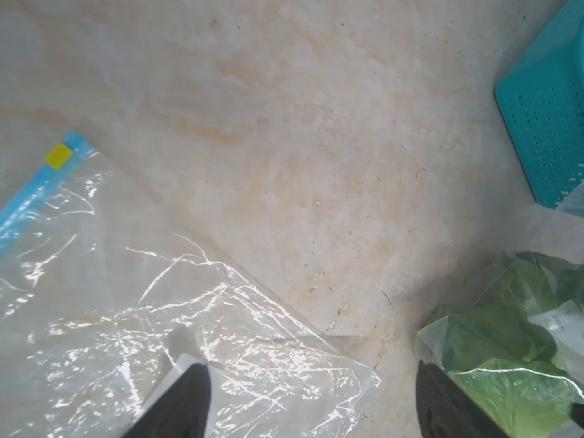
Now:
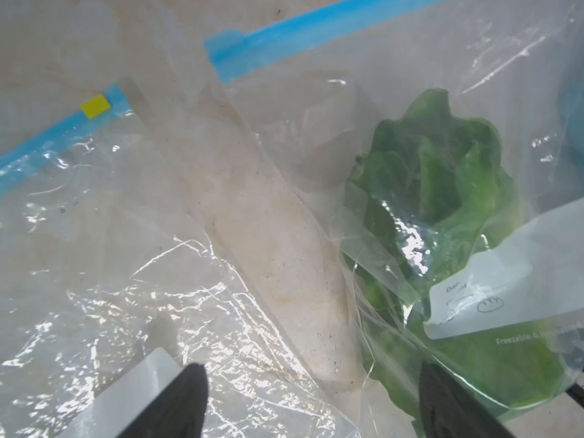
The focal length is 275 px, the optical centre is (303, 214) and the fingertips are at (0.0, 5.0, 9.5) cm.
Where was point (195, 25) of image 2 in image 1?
[128, 39]
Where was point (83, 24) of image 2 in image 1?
[6, 45]
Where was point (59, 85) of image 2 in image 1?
out of view
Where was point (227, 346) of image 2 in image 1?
[242, 334]
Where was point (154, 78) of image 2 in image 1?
[91, 96]
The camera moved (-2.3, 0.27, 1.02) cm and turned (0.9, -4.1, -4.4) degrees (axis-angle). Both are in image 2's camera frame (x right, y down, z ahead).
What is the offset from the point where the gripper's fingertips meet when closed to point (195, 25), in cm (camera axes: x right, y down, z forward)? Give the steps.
Same point in image 1: (128, 39)
Lens distortion: small
Without the rotation = (128, 39) rotated by (-0.9, 4.1, 4.4) degrees = (169, 40)
Disparity in x = 169 - 195 = -26 px
Pixels from centre = 169 - 303 = -134 px
Depth = (focal length * move right - pixels from centre * move ahead) / disparity = (275 * (-2.3) - (-134) * 1.02) / (-26) = (-632.5 - (-136.68)) / (-26) = -495.82 / (-26) = 19.1 cm
Right of the camera: about -7.5 cm
Down from the camera: about -12.4 cm
Offset = (right, down, depth) - fingertips = (-7.5, -12.4, 19.1) - (0.0, 5.0, 9.5) = (-7.5, -17.4, 9.6) cm
If I closed now, would that point be between the fingertips? no
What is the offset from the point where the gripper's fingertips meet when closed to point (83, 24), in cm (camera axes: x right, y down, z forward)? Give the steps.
Same point in image 1: (6, 45)
Lens distortion: small
Without the rotation = (6, 45) rotated by (-0.9, 4.1, 4.4) degrees = (60, 42)
Disparity in x = 60 - 83 = -23 px
Pixels from centre = 60 - 303 = -243 px
Depth = (focal length * move right - pixels from centre * move ahead) / disparity = (275 * (-2.3) - (-243) * 1.02) / (-23) = (-632.5 - (-247.86)) / (-23) = -384.64 / (-23) = 16.7 cm
Right of the camera: about -13.4 cm
Down from the camera: about -10.8 cm
Offset = (right, down, depth) - fingertips = (-13.4, -10.8, 16.7) - (0.0, 5.0, 9.5) = (-13.4, -15.8, 7.2) cm
If I closed now, would that point be between the fingertips? no
